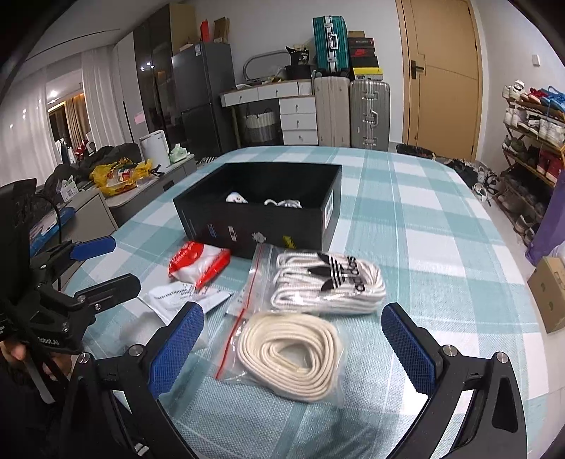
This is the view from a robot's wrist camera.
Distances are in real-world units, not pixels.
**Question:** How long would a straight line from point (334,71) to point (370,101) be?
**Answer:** around 41 centimeters

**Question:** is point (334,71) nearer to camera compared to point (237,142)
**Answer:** yes

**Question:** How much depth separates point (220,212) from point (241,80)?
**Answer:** around 174 centimeters

